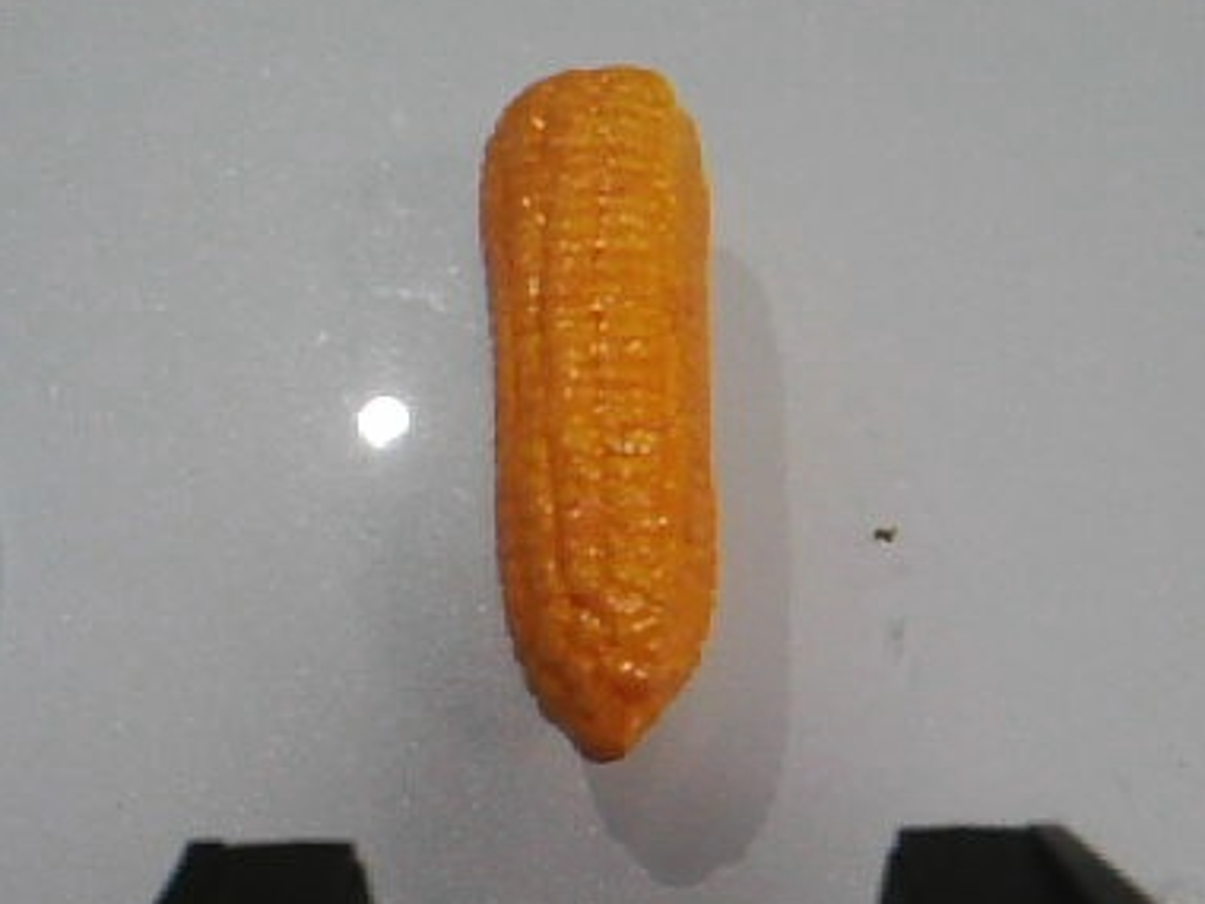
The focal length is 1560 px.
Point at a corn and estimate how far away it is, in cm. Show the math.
Location: (594, 201)
Edges: (592, 71), (607, 759)
Span in the image = sqrt((607 - 592)**2 + (759 - 71)**2) = 688 px
Real span ~ 13.2 cm
Depth = focal length * real span / span in the image = 1560 * 13.2 / 688 = 29.9 cm
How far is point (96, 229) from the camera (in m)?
0.36
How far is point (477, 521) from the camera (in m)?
0.31
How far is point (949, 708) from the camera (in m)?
0.28
